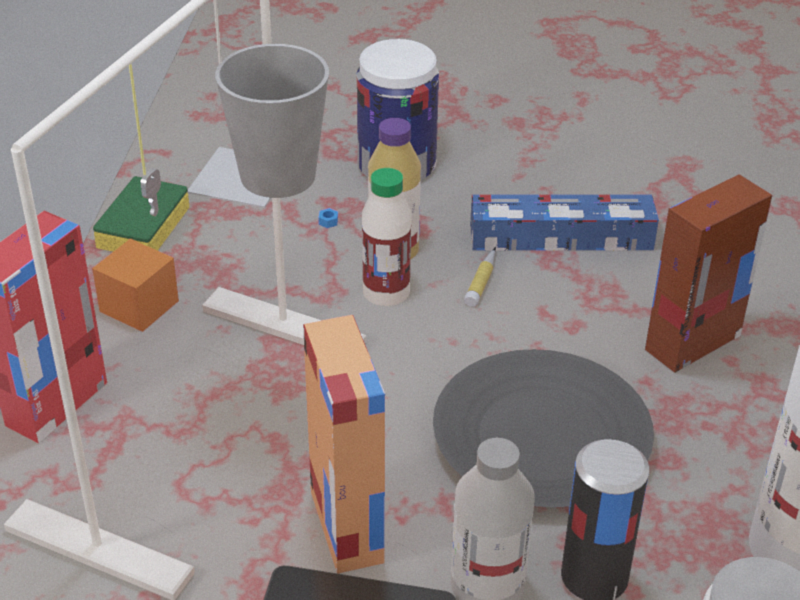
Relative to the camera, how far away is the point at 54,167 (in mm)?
2930

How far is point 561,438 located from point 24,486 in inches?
18.02

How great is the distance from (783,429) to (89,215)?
2.024 m

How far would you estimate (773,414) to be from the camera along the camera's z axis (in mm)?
1224

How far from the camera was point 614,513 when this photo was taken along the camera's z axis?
0.992 meters

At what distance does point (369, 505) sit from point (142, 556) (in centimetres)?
18.9

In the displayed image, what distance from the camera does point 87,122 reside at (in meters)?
3.064

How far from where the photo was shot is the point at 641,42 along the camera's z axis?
172.6 centimetres

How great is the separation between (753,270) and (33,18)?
101.80 inches

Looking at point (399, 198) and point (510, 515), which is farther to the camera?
point (399, 198)

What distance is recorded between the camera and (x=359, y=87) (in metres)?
1.429

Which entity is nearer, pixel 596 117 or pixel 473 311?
pixel 473 311

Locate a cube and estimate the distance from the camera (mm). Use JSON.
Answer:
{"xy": [136, 284], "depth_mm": 1269}

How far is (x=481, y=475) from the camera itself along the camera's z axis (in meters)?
0.990

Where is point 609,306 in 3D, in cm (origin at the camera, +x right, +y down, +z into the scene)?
(20.3, 0.6, 133.5)

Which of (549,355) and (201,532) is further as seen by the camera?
(549,355)

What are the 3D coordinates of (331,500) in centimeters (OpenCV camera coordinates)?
(-5.2, 15.2, 104.4)

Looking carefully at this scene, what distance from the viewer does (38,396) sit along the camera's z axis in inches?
45.79
